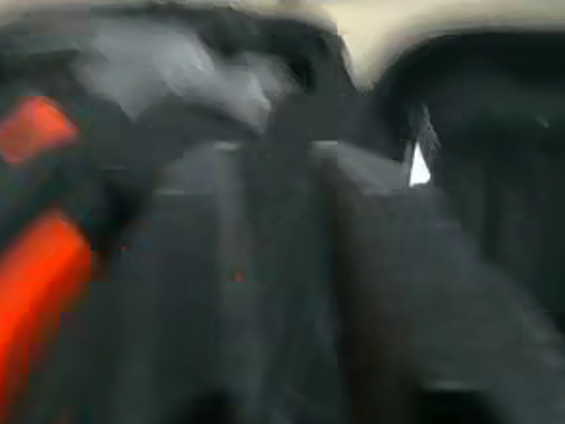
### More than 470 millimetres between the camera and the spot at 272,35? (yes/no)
No

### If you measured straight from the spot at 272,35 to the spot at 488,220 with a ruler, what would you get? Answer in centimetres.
Around 7.5 centimetres

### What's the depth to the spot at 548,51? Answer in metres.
Around 0.209 metres

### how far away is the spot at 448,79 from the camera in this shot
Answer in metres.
Around 0.219 metres

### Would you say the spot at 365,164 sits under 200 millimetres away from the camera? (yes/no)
Yes

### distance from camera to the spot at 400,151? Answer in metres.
Around 0.201 metres

